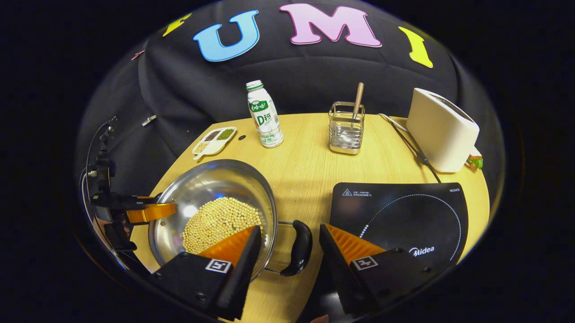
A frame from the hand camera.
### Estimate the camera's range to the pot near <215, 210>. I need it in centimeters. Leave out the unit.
24

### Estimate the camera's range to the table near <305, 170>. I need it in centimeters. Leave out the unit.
32

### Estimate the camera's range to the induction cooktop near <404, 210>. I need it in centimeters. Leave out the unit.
15

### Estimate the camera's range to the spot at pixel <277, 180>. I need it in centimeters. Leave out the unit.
31

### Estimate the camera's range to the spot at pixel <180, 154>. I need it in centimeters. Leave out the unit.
75

